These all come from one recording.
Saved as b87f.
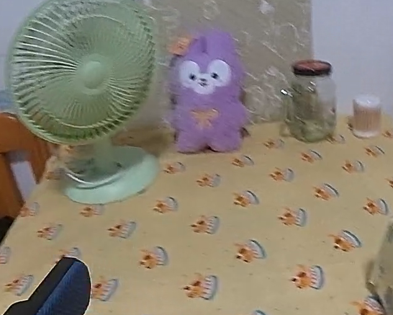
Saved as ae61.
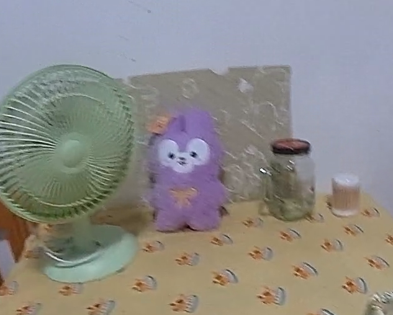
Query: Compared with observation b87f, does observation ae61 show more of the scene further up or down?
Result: Up.
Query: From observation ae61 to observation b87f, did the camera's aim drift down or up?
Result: Down.
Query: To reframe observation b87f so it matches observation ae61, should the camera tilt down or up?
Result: Up.
